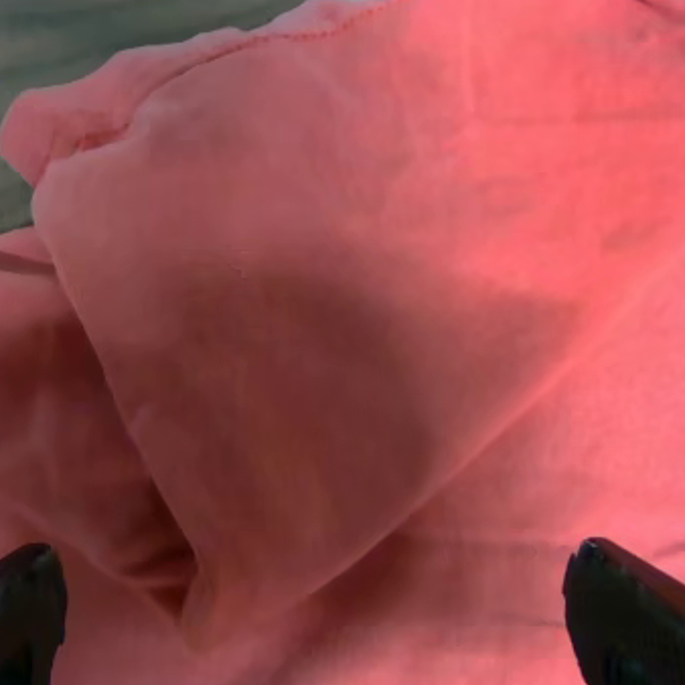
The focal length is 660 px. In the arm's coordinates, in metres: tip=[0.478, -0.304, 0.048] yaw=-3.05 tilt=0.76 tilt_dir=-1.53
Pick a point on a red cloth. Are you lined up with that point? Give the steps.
Red cloth: pixel (477, 288)
Spot straight below the gripper: (304, 570)
Gap right in the picture ≈ 0.040 m
Gap up in the picture ≈ 0.062 m
Picture right, in the arm's axes = (cos(yaw), sin(yaw)) = (cos(-3.05), sin(-3.05)) = (-0.996, -0.091)
Picture up, in the arm's axes = (-sin(yaw), cos(yaw)) = (0.091, -0.996)
Move = gap right × picture right + gap up × picture up = 0.040 × (-0.996, -0.091) + 0.062 × (0.091, -0.996) = (-0.034, -0.065) m
Goal = tip + move = (0.478, -0.304) + (-0.034, -0.065) = (0.444, -0.369) m
Length of the move = √((-0.034)² + (-0.065)²) = 0.073 m
Lined up (within 0.02 m)? 0.073 ≥ 0.02, so no
